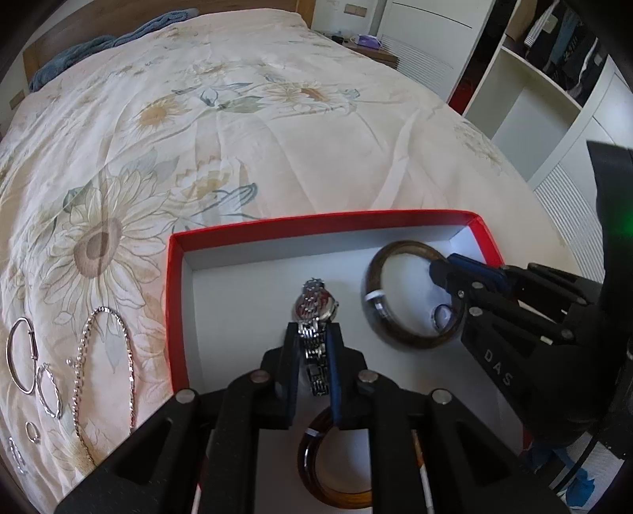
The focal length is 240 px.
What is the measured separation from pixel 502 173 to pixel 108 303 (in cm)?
42.8

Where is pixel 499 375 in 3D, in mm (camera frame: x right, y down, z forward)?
(75, 44, 69)

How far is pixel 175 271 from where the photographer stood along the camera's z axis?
98mm

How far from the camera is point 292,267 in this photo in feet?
0.458

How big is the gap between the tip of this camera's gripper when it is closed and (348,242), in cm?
5.4

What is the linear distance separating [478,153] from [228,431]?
369mm

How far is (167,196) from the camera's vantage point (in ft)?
0.491

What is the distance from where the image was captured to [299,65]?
33.5cm

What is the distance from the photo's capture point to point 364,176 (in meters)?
0.182

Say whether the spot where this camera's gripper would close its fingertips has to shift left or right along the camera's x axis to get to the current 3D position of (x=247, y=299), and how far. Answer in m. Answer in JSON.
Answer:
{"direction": "left", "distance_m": 0.035}

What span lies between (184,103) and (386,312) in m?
0.323

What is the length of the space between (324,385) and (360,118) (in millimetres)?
261

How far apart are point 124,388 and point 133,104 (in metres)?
0.368

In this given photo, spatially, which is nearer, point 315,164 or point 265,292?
point 265,292

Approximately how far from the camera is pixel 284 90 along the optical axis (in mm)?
258

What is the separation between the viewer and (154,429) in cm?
4.8

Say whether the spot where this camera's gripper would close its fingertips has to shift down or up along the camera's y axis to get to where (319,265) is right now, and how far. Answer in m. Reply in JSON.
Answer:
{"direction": "up", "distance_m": 0.035}

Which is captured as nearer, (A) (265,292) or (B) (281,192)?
(A) (265,292)

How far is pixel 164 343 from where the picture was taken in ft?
0.363

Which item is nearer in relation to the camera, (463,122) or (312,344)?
(312,344)

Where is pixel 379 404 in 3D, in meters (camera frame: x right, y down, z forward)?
(0.021, 0.043, 0.065)

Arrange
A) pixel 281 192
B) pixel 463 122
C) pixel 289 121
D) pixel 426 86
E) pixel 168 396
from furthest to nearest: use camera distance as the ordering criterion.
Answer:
pixel 426 86, pixel 463 122, pixel 289 121, pixel 281 192, pixel 168 396

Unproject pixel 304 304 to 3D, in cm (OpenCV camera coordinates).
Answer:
(-0.5, 2.0, 12.7)

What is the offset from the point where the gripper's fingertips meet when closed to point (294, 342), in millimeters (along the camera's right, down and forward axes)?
(-8, -2, -29)

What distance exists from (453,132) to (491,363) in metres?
0.323

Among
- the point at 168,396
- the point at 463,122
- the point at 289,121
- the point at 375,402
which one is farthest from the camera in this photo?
the point at 463,122

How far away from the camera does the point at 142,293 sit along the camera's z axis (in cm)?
11.9
